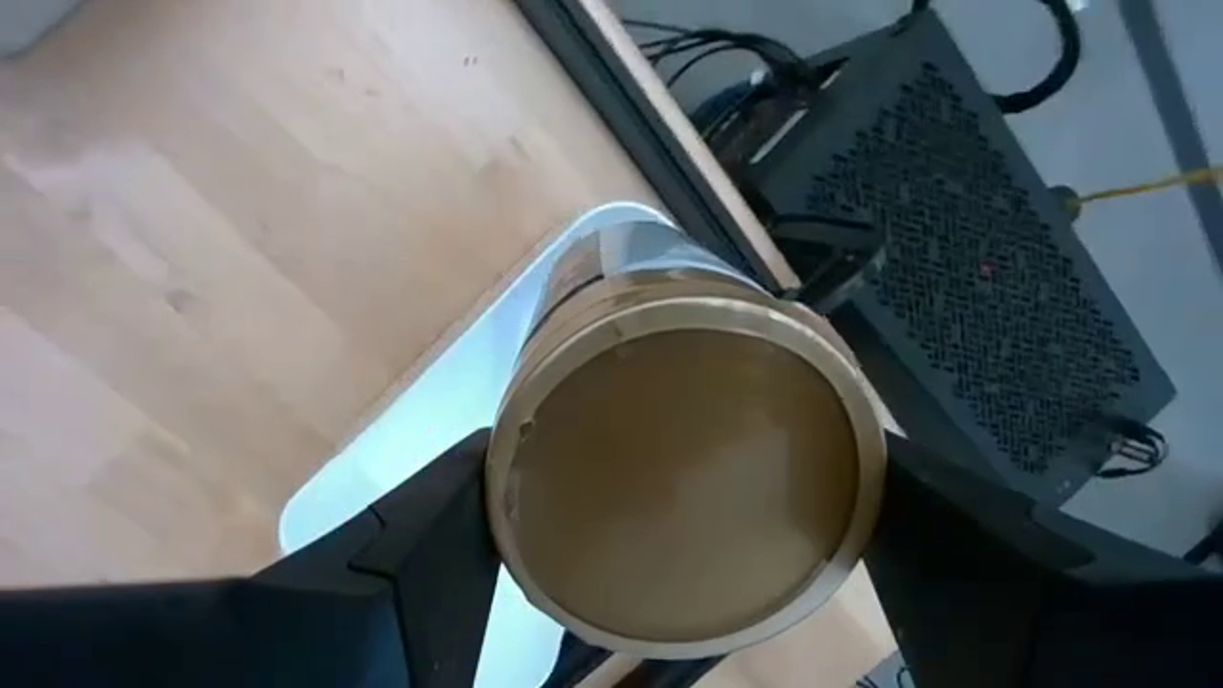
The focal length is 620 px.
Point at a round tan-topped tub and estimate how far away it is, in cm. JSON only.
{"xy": [679, 469], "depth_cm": 8.8}
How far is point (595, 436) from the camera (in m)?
0.087
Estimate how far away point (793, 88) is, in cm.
73.6
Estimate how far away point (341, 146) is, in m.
0.272
